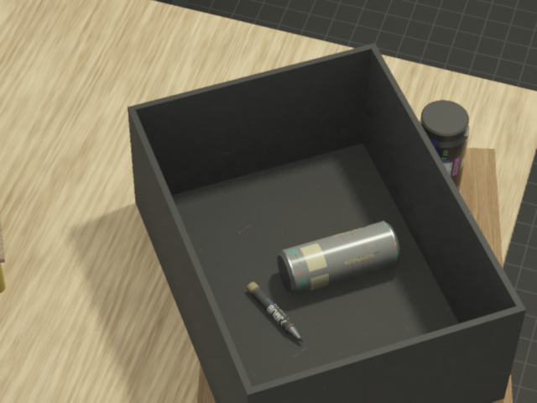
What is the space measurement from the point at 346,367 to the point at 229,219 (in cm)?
37.2

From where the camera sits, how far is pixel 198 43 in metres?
2.08

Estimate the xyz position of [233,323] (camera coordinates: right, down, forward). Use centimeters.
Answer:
(-3.9, 13.8, 180.2)

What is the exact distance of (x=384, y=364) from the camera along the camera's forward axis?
1.60m

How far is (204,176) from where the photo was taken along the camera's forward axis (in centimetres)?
191.3

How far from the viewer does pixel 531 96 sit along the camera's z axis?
6.668ft

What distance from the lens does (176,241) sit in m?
1.71

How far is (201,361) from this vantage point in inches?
69.15

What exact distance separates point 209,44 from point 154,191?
38.3 cm

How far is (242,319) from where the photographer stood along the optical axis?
71.11 inches

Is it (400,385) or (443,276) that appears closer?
(400,385)

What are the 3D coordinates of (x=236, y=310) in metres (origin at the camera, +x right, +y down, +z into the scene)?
(-0.037, 0.124, 1.814)

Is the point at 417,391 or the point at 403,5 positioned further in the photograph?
the point at 403,5

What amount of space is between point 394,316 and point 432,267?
0.08 metres

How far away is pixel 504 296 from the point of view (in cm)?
164.4

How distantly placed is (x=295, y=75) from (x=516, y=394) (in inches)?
38.36

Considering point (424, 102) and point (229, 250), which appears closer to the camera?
point (229, 250)
